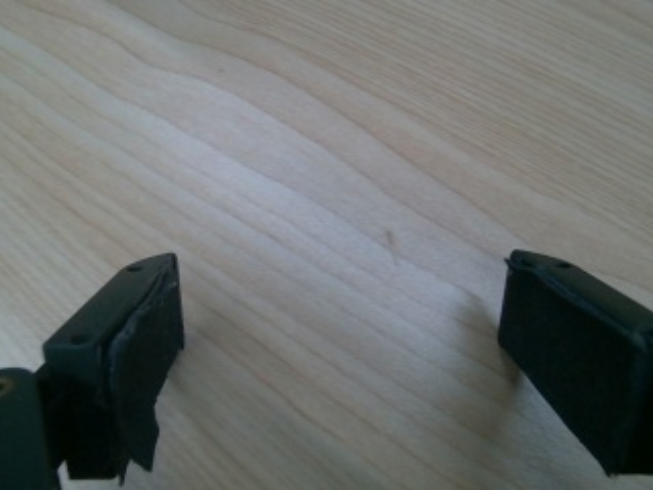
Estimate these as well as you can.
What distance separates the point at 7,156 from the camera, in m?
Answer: 0.123 m
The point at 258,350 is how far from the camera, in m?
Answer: 0.105 m
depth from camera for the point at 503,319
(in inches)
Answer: 4.2 in
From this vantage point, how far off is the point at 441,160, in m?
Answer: 0.129 m
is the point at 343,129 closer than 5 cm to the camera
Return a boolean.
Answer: false
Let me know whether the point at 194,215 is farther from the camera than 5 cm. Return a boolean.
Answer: true
